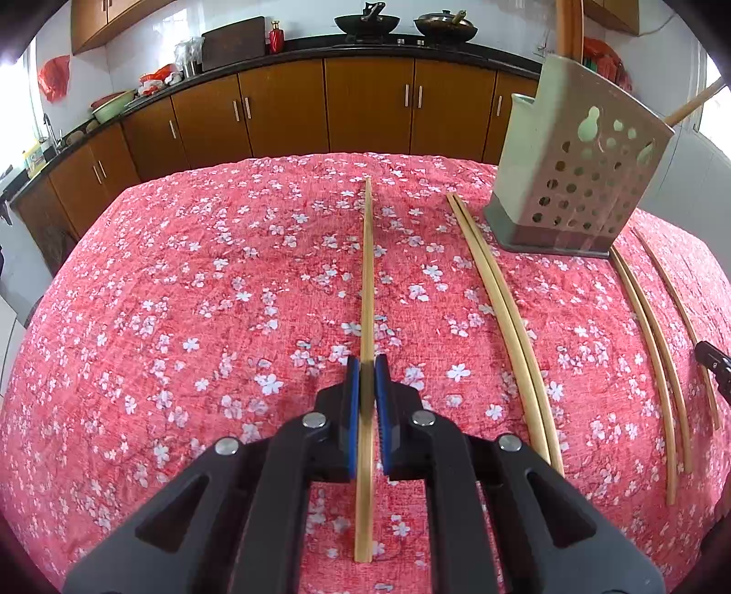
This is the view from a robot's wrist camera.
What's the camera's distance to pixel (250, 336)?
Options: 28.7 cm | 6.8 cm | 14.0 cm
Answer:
14.0 cm
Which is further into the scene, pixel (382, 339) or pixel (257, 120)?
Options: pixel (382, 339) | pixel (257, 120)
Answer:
pixel (257, 120)
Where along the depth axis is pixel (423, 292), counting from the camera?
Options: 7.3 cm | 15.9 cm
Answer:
15.9 cm
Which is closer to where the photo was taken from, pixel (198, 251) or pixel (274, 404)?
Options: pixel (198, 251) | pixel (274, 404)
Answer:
pixel (274, 404)
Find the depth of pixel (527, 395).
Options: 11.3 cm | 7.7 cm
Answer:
11.3 cm
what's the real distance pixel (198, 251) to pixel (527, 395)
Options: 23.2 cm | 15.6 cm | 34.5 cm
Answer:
23.2 cm
